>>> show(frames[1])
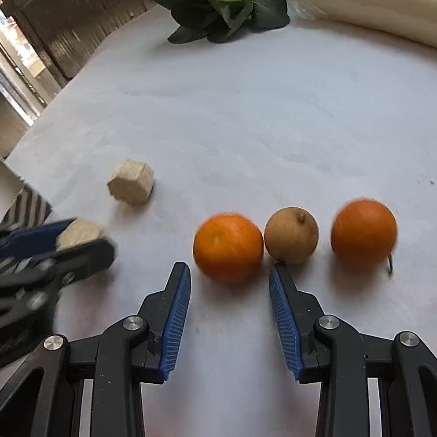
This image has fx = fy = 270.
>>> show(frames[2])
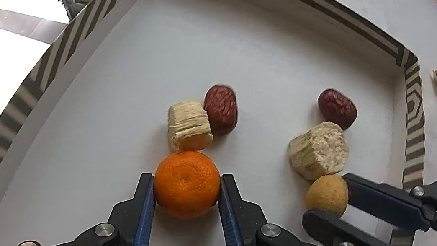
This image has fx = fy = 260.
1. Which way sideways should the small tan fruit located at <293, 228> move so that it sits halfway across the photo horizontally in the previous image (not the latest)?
left
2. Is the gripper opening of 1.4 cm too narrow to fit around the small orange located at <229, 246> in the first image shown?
yes
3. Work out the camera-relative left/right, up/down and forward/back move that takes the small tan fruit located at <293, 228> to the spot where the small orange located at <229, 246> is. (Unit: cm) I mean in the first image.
left 2.7 cm, down 0.8 cm, forward 0.3 cm
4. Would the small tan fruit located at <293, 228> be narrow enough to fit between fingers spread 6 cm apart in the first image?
yes
